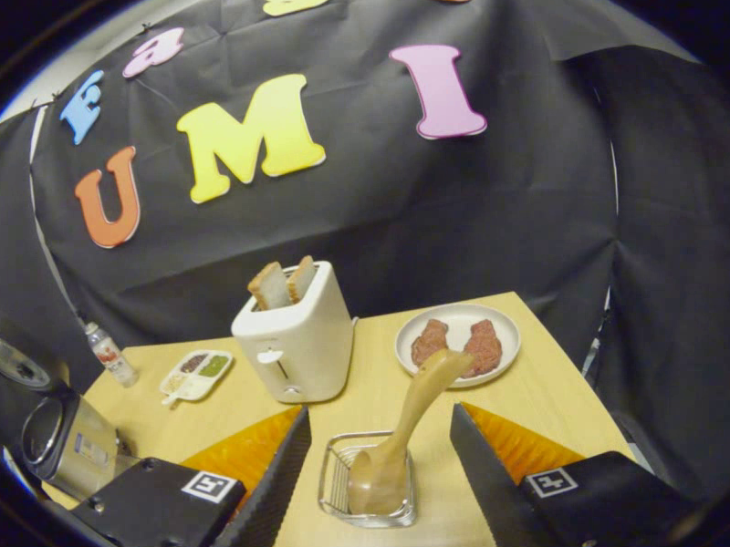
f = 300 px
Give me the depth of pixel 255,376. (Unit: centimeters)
48.4cm
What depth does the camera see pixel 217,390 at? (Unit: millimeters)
457mm
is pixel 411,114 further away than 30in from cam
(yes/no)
no
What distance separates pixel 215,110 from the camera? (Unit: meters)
0.571m
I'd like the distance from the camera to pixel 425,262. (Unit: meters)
0.689m
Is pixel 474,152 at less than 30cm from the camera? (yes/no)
no
